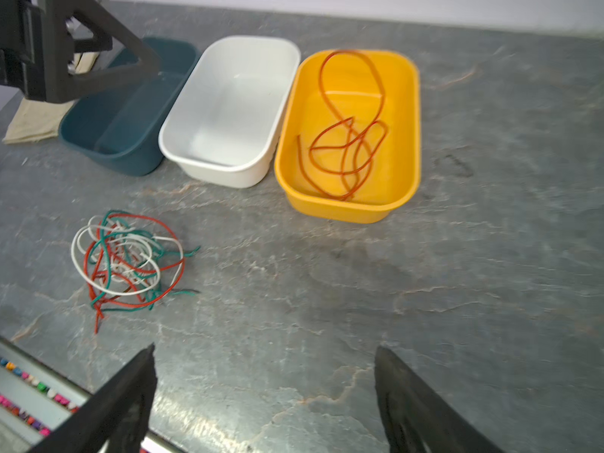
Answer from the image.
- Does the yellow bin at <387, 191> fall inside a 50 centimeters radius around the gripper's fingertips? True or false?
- true
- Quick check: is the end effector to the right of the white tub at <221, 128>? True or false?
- true
